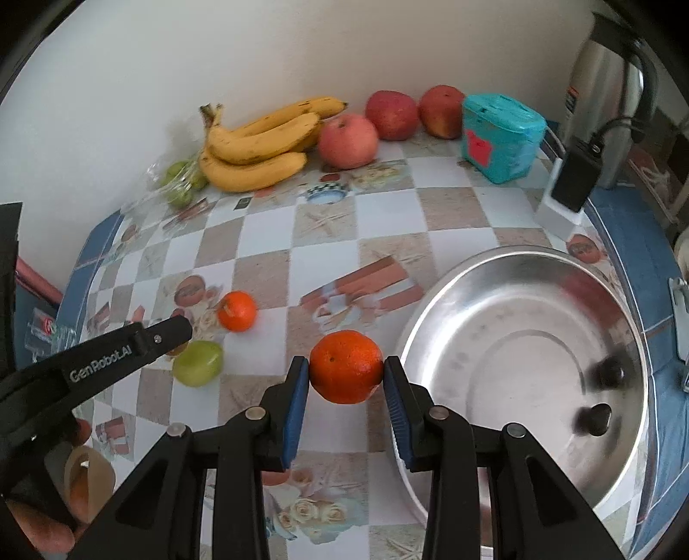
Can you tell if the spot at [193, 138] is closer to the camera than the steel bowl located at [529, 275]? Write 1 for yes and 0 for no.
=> 0
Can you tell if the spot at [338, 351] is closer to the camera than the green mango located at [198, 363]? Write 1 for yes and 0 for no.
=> 1
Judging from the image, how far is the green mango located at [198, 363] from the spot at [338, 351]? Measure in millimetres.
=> 146 mm
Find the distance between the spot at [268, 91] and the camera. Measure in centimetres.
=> 30.8 cm
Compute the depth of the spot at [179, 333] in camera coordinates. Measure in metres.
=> 0.145 m
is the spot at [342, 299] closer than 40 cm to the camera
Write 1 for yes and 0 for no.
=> 1
